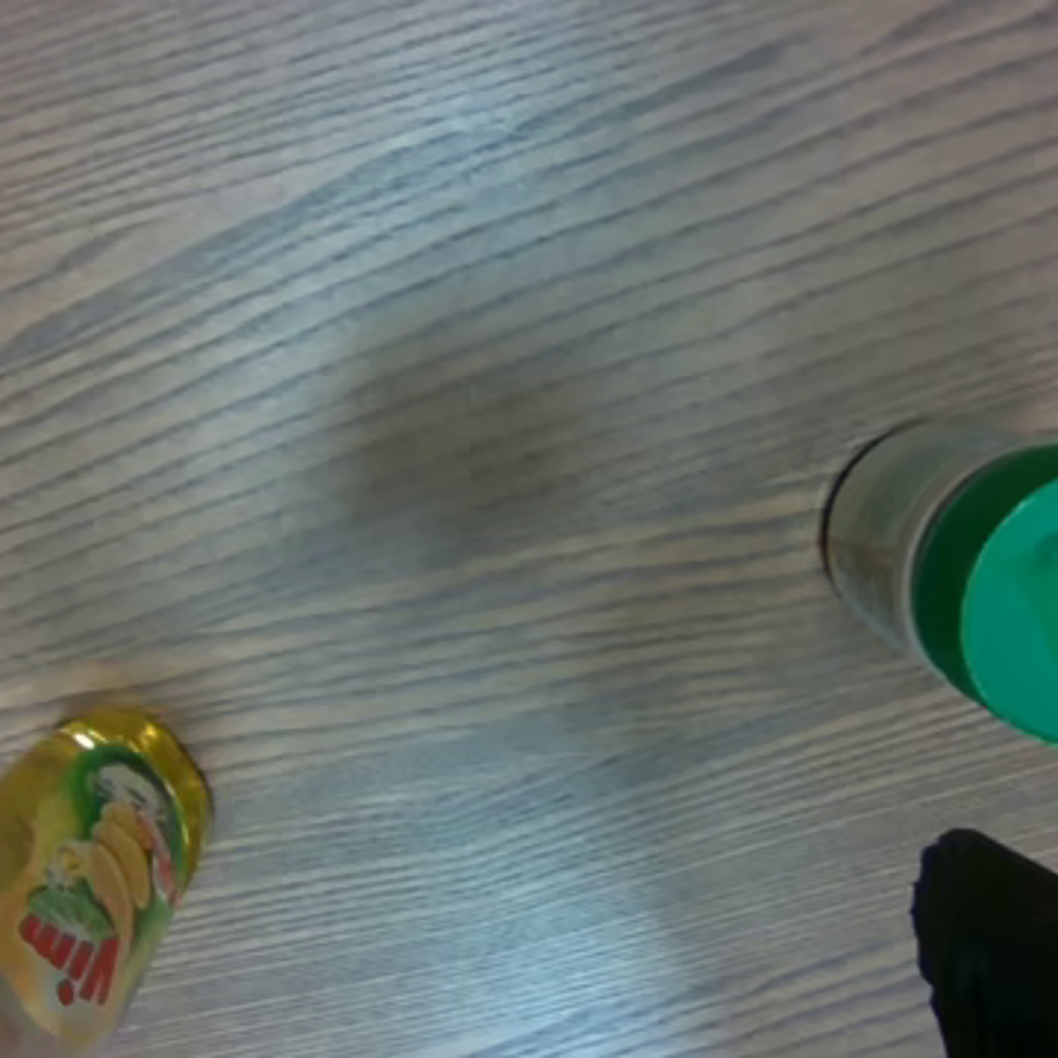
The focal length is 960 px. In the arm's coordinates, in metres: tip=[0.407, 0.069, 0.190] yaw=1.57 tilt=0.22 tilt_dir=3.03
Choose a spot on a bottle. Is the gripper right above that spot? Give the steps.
Bottle: at (89, 824)
Going straight down, the gripper lands at: (449, 504)
Error right in the picture ≈ -0.094 m
Error up in the picture ≈ -0.072 m
Picture right, in the arm's axes = (cos(yaw), sin(yaw)) = (cos(1.57), sin(1.57)) = (0.001, 1.000)
Picture up, in the arm's axes = (-sin(yaw), cos(yaw)) = (-1.000, 0.001)
Move = error right × picture right + error up × picture up = -0.094 × (0.001, 1.000) + (-0.072) × (-1.000, 0.001) = (0.072, -0.094) m
New position = tip + move = (0.407, 0.069) + (0.072, -0.094) = (0.479, -0.025) m
Distance to move = √(0.072² + (-0.094)²) = 0.118 m
Lined up (within 0.02 m)? 0.118 ≥ 0.02, so no
